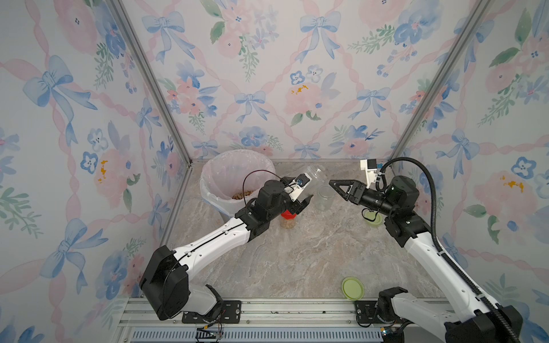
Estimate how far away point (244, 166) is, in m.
0.937
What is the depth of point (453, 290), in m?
0.434
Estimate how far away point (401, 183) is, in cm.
55.0
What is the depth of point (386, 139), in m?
1.168
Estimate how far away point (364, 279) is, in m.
0.835
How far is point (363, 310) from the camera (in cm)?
75.6
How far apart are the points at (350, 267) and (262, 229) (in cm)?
47.9
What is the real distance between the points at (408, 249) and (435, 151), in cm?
62.4
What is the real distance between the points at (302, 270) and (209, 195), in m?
0.470
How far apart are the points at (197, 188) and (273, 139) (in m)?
0.477
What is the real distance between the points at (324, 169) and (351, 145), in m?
0.203
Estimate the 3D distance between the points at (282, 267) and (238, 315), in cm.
23.0
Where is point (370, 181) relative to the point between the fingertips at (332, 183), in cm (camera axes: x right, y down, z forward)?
10.1, -0.8, -5.0
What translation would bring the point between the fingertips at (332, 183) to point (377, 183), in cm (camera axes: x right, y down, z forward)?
12.0, 0.1, -5.4
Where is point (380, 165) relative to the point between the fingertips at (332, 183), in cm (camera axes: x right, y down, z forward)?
12.9, -5.3, -5.7
